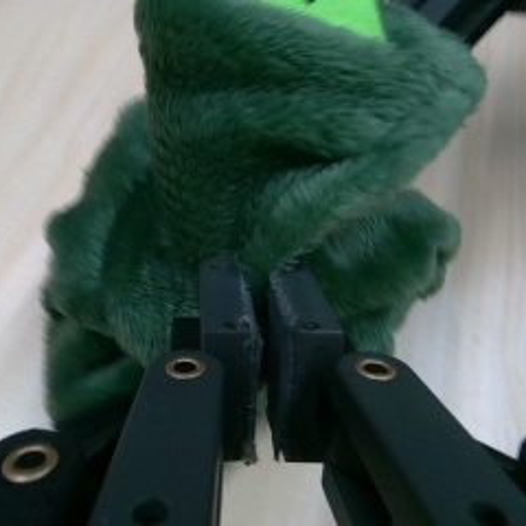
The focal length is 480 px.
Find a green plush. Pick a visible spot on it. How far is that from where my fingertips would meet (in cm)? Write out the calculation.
Where the fingertips would meet: at (248, 294), depth ≈ 11.4 cm
Green plush: at (257, 163), depth ≈ 9.8 cm
Forward = object depth - fingertip depth = 9.8 - 11.4 = -1.6 cm
Right of the fingertips ≈ 0.1 cm
Down from the fingertips ≈ -2.8 cm
Total distance = √(forward² + right² + down²) = √((-1.6)² + 0.1² + (-2.8)²) = 3.2 cm
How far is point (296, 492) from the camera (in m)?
0.154
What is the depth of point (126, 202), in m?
0.125
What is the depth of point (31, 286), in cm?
19.8
